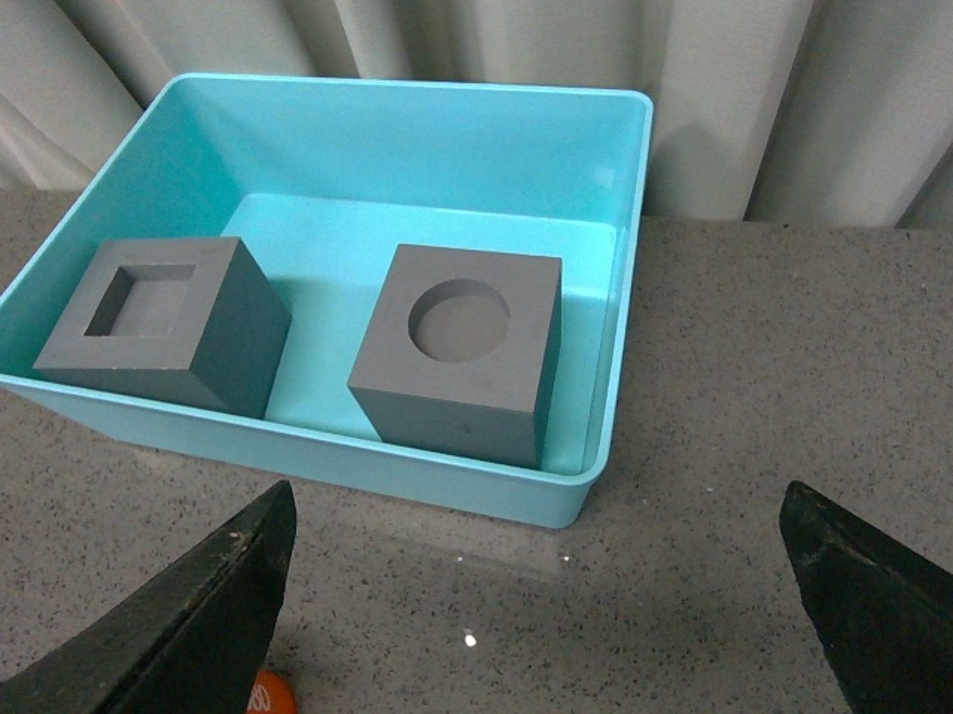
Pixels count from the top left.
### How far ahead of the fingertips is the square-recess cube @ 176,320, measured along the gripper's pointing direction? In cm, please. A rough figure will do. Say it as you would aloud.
Twenty-one centimetres

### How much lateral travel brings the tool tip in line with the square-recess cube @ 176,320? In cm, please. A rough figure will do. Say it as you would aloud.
Seventeen centimetres left

